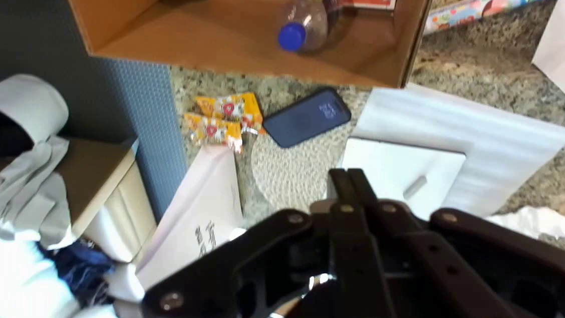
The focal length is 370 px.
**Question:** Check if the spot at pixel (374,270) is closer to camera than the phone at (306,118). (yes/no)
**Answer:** yes

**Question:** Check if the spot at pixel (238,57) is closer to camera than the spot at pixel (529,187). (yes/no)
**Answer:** yes

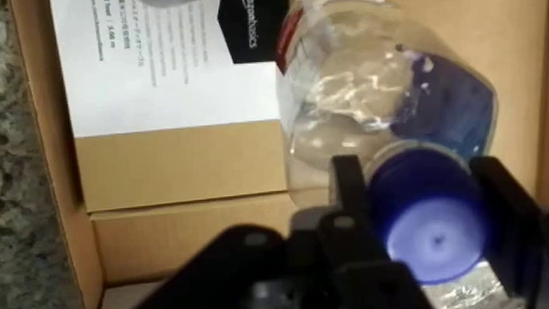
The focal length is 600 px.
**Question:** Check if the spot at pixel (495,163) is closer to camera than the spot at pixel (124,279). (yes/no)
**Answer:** yes

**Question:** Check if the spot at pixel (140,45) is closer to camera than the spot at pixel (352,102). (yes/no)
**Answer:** no

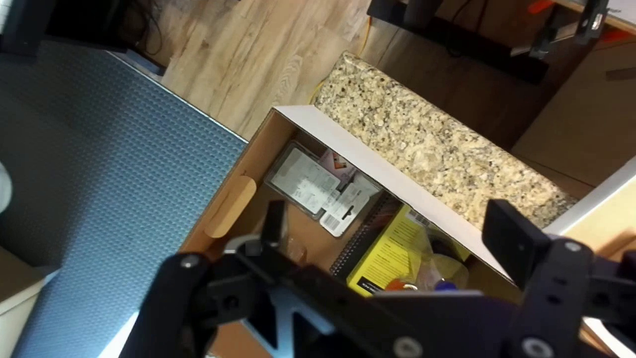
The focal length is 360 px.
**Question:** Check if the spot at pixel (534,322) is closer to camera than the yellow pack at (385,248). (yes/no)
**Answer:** yes

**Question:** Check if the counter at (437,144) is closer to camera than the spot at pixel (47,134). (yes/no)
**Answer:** yes

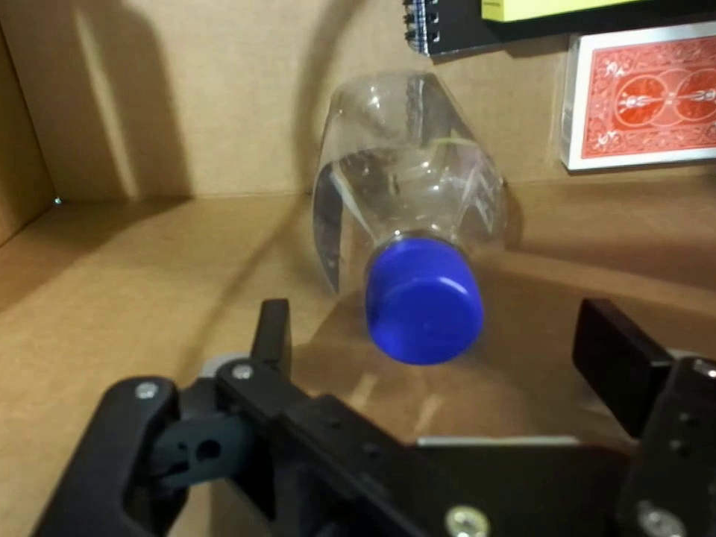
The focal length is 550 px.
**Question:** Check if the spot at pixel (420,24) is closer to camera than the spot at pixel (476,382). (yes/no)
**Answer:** no

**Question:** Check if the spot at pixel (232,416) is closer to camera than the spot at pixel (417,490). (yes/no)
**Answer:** no

